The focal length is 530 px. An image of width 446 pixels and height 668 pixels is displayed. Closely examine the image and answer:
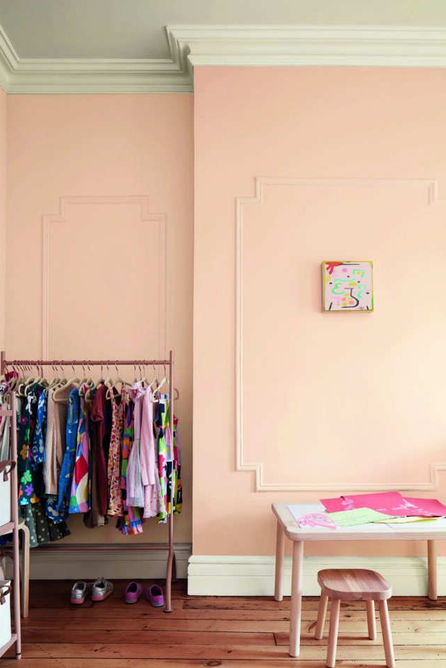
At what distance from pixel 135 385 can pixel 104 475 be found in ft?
1.75

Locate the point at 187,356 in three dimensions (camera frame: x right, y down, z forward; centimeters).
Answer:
(-23, 14, 338)

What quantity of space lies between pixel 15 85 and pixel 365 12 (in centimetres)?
222

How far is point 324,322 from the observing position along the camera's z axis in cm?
316

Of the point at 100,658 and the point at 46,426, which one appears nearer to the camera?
the point at 100,658

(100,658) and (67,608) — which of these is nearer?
(100,658)

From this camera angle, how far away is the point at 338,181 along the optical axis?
3.19 m

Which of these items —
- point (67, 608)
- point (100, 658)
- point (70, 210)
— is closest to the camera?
point (100, 658)

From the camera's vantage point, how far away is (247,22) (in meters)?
3.03

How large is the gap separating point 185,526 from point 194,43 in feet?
9.67

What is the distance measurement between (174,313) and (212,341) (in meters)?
0.40

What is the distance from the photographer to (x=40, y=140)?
3.47 m

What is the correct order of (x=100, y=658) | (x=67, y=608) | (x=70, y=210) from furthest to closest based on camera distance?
(x=70, y=210) > (x=67, y=608) > (x=100, y=658)

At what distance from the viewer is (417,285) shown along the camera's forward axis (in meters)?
3.17

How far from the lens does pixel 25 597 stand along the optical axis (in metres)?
2.80

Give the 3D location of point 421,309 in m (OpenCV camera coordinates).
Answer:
(1.20, -0.15, 3.16)

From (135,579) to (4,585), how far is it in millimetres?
1239

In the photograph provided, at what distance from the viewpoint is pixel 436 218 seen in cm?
320

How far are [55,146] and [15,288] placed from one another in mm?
972

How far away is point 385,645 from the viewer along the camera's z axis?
89.6 inches

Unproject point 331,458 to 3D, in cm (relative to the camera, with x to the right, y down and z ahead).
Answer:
(64, 74, 311)

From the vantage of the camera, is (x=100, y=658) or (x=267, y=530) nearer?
(x=100, y=658)

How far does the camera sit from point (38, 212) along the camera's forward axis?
345 cm
